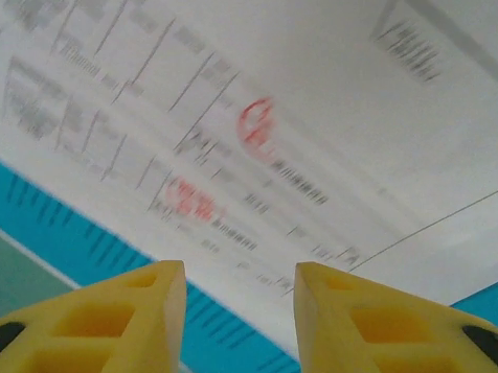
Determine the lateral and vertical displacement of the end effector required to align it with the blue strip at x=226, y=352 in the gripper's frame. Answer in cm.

left 0.6, down 13.2

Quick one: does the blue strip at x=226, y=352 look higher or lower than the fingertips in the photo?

lower

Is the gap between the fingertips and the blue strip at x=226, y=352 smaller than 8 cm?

no

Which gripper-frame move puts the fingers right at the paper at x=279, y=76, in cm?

right 1.1, up 3.3, forward 4.5

